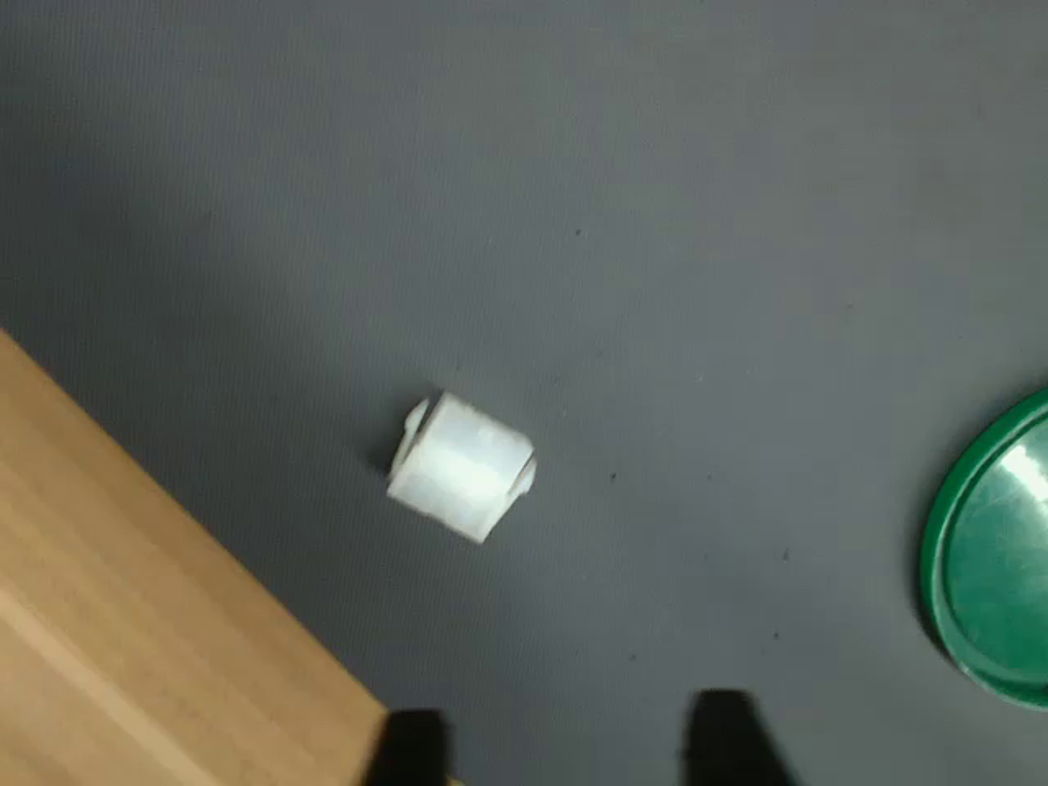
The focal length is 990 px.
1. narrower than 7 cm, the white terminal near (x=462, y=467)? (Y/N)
Y
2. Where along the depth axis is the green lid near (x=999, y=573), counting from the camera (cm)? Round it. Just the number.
25
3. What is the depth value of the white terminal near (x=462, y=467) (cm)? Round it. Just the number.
22
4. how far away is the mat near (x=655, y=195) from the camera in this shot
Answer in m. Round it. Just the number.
0.22
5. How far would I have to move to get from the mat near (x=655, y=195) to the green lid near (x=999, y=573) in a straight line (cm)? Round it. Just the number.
13
